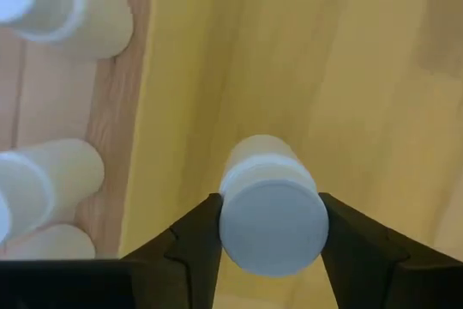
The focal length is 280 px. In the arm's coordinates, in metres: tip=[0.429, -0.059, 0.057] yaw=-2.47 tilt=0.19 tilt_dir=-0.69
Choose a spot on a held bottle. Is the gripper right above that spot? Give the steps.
Held bottle: pixel (273, 210)
Spot straight below the gripper: (269, 203)
Gap right in the image ≈ 0.000 m
Gap up in the image ≈ 0.005 m (as if seen from straight overhead; perspective puts the point's pixel below the landing spot)
Image right, in the arm's axes = (cos(yaw), sin(yaw)) = (cos(-2.47), sin(-2.47)) = (-0.783, -0.622)
Image up, in the arm's axes = (-sin(yaw), cos(yaw)) = (0.622, -0.783)
Move = gap right × image right + gap up × image up = 0.000 × (-0.783, -0.622) + 0.005 × (0.622, -0.783) = (0.003, -0.004) m
Goal = tip + move = (0.429, -0.059) + (0.003, -0.004) = (0.432, -0.063) m
Length of the move = √(0.003² + (-0.004)²) = 0.005 m
Lined up (within 0.02 m)? 0.005 < 0.02, so yes
